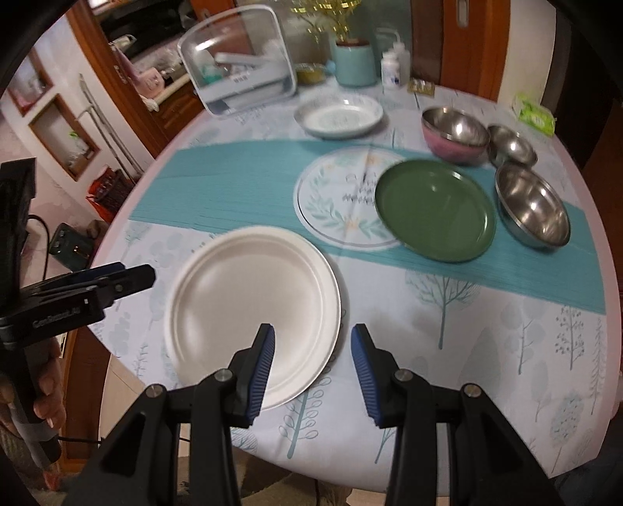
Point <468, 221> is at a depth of 11 in.
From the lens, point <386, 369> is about 3 in away.
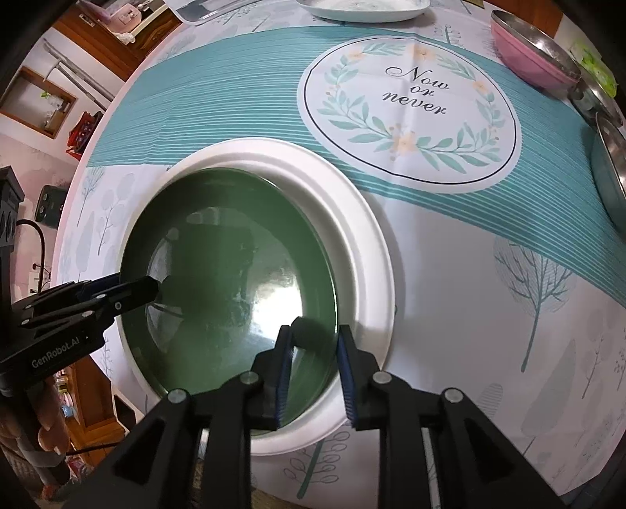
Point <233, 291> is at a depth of 6 in.
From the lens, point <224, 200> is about 6 in away.
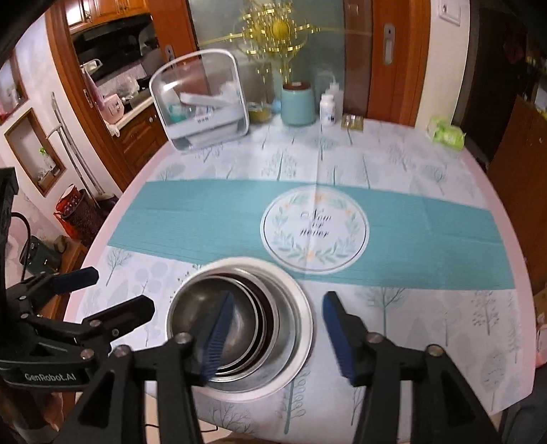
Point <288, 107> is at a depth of 24 in.
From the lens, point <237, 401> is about 8 in away.
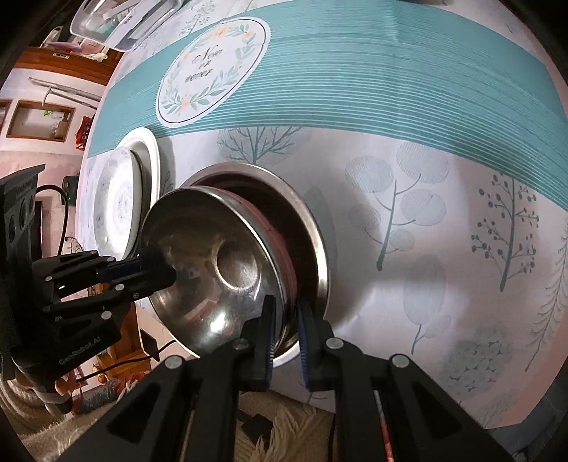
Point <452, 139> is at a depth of 5 in.
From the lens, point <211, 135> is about 8 in away.
